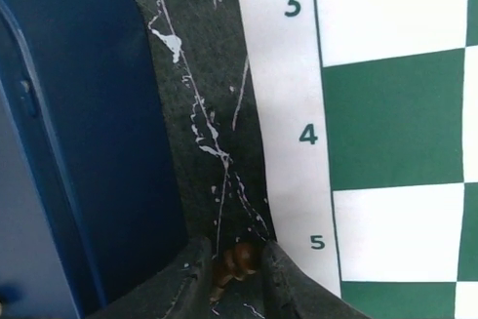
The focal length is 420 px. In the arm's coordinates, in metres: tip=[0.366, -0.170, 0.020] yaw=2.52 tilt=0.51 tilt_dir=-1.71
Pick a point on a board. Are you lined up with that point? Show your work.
Board: at (457, 75)
Spot straight below the gripper: (234, 247)
Offset right in the picture ≈ 0.060 m
Offset up in the picture ≈ 0.062 m
Picture right, in the arm's axes = (cos(yaw), sin(yaw)) = (cos(2.52), sin(2.52)) = (-0.813, 0.582)
Picture up, in the arm's axes = (-sin(yaw), cos(yaw)) = (-0.582, -0.813)
Move = offset right × picture right + offset up × picture up = 0.060 × (-0.813, 0.582) + 0.062 × (-0.582, -0.813) = (-0.085, -0.015) m
Target = tip + move = (0.366, -0.170) + (-0.085, -0.015) = (0.281, -0.185) m
Distance to move = √((-0.085)² + (-0.015)²) = 0.086 m
Lined up (within 0.02 m)? 0.086 ≥ 0.02, so no
